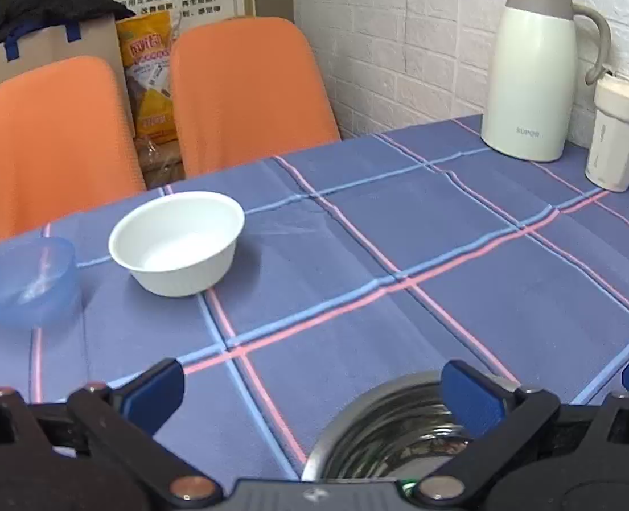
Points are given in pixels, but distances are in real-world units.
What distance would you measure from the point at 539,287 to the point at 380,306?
14.2 centimetres

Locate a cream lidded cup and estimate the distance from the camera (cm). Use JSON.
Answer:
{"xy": [619, 133], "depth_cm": 41.4}

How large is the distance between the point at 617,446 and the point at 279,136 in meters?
0.967

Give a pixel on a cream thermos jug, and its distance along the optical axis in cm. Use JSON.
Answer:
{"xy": [534, 71], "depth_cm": 46.4}

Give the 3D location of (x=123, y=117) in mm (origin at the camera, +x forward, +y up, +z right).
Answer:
(774, 283, -391)

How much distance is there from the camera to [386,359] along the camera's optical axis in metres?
0.278

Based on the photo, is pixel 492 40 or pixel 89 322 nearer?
pixel 89 322

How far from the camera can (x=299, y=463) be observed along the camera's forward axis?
0.220 m

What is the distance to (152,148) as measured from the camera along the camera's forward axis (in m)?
1.076

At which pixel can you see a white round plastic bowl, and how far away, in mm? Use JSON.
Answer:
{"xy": [176, 242], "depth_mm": 381}

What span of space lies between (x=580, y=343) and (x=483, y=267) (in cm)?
11.1

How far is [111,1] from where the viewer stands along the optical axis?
0.886 metres

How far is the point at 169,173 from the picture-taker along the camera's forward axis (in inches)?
43.14

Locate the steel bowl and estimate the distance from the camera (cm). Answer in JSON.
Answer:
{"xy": [397, 435], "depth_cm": 21.1}

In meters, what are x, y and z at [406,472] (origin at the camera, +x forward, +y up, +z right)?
(0.207, -0.118, 0.050)

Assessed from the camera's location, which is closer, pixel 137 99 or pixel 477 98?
pixel 477 98

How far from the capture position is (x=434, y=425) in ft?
0.710

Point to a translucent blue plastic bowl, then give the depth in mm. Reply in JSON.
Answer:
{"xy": [28, 281], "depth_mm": 346}

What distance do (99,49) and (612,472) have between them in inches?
48.21

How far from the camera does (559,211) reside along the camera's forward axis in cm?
41.5

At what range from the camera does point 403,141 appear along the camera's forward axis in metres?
0.576
